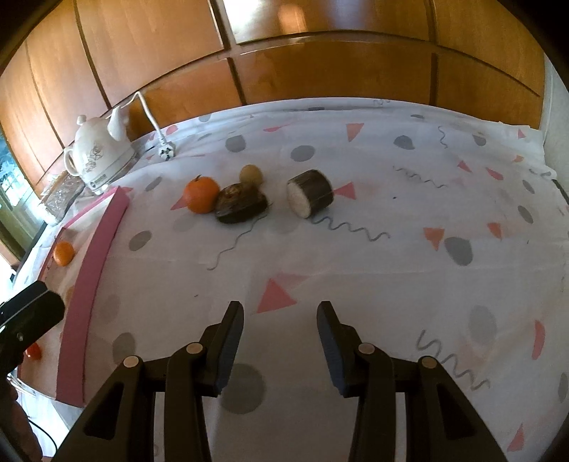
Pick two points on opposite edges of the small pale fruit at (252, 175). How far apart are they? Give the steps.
Real span ≈ 2.5 cm
Edge pixels: (240, 171), (263, 179)
Apparent span = √((263 − 240)² + (179 − 171)²) = 24 px
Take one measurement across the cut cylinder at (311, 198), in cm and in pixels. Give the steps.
Real span ≈ 3.5 cm
Edge pixels: (299, 174), (319, 212)
Apparent span = √((319 − 299)² + (212 − 174)²) = 43 px
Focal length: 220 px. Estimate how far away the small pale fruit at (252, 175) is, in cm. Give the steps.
Distance = focal length × real span ÷ apparent span = 220 × 2.5 ÷ 24 = 22.9 cm
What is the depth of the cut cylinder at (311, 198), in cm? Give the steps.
Distance = focal length × real span ÷ apparent span = 220 × 3.5 ÷ 43 = 17.9 cm
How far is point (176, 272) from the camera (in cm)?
16.7
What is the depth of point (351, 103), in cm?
31.6
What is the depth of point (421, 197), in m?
0.174
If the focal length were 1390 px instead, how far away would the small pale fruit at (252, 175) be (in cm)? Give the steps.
Distance = focal length × real span ÷ apparent span = 1390 × 2.5 ÷ 24 = 144.8 cm
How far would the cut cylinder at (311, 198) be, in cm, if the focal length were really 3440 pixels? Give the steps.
Distance = focal length × real span ÷ apparent span = 3440 × 3.5 ÷ 43 = 280.0 cm
